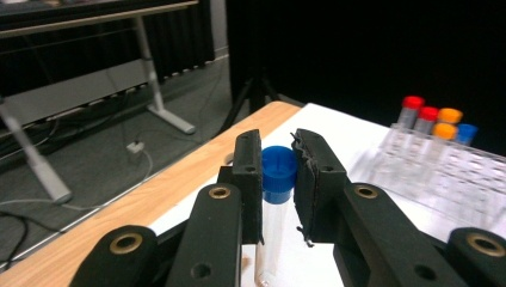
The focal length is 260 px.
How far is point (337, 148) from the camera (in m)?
0.481
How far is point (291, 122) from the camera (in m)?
0.557
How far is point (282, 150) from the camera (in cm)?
10.0
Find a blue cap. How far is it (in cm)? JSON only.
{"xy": [278, 156], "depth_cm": 9.9}
